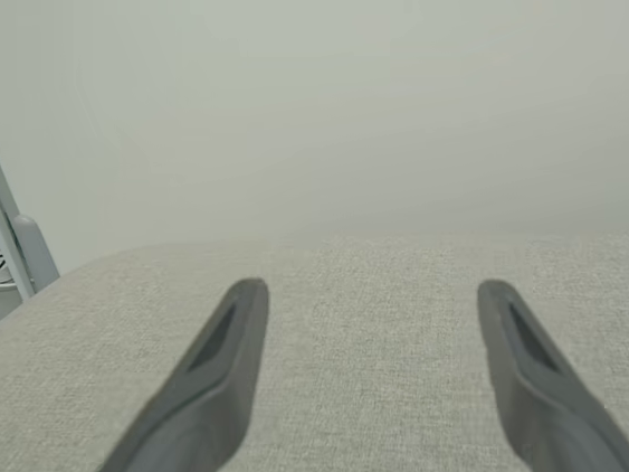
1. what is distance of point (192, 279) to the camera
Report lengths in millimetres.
Depth: 408 millimetres.
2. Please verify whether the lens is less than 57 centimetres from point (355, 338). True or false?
true
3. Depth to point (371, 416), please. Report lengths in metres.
The camera is 0.245 metres from point (371, 416).
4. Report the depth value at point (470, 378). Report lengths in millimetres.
254 millimetres or so.
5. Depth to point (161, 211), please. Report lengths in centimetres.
Estimated at 84.5 centimetres.
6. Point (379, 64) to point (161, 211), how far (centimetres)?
About 39.6 centimetres, straight-line.
